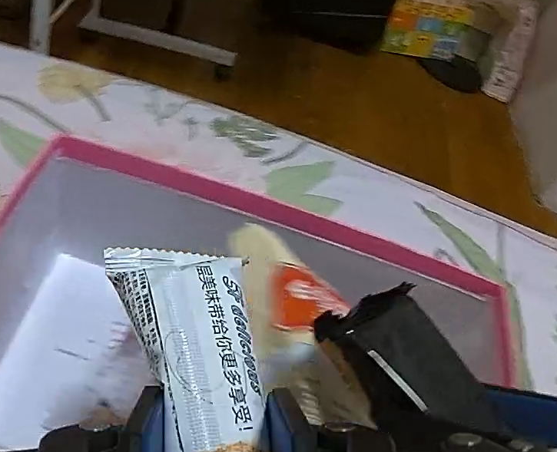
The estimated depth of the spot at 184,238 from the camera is 350 mm.
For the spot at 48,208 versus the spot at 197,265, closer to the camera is the spot at 197,265.
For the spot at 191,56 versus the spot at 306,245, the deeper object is the spot at 191,56.
